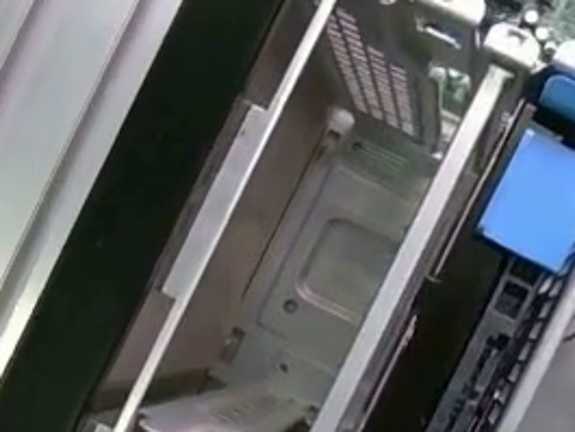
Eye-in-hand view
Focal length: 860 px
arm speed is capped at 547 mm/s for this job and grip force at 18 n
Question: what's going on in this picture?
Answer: it's a tilted close-up looking down into an open metal chassis with an empty bay, a vented panel, metal rails and a bright blue part off to the right.

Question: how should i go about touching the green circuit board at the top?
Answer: gently, by its edges only

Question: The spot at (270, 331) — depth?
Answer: The depth is 0.352m.

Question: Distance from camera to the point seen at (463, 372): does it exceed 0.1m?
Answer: Yes

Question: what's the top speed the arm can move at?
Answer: 547 mm/s

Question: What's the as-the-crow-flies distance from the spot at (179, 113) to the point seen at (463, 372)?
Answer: It comes to 0.083m.

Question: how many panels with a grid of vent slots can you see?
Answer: just one

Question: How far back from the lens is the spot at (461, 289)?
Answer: I'd say 0.193m.

